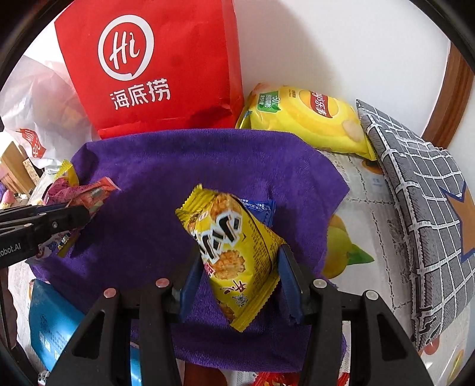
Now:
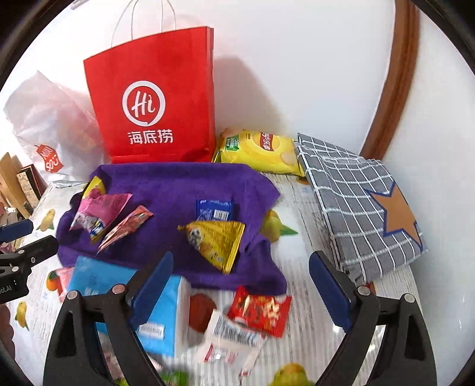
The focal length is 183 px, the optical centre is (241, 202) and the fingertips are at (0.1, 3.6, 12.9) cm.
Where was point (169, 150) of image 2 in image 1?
[168, 111]
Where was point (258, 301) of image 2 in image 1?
out of view
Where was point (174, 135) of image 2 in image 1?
[171, 87]
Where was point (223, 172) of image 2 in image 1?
[254, 145]
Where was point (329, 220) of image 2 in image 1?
[421, 241]
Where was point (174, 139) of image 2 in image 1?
[171, 93]
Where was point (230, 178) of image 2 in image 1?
[266, 154]
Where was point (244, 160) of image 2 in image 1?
[289, 127]
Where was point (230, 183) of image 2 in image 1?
[266, 162]
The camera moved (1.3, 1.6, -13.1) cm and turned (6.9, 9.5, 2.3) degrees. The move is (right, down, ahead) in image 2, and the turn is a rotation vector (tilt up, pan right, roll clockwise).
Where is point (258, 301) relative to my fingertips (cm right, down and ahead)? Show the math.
In image 1: out of view, so can't triangulate
Depth by eye ≈ 18.6 cm
Right of the camera ≈ 2.0 cm
Down from the camera ≈ 11.3 cm
From the fingertips = (right, down, depth) − fingertips = (2.0, 11.3, 18.6) − (0.1, 3.6, 12.9) = (1.9, 7.7, 5.7) cm
If I closed now, would that point be between the fingertips? no
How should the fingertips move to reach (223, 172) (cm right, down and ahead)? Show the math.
In image 1: (254, 145)
Lens distortion: small
With the camera's turn undone = (254, 145) rotated by (-6.9, -9.5, -2.3) degrees = (222, 168)
Parallax in y = 168 − 172 = -4 px, too small to triangulate
Depth by eye ≈ 32.3 cm
Right of the camera ≈ -3.3 cm
Down from the camera ≈ -5.2 cm
From the fingertips = (right, down, depth) − fingertips = (-3.3, -5.2, 32.3) − (0.1, 3.6, 12.9) = (-3.4, -8.8, 19.4) cm
If I closed now, would that point be between the fingertips? no
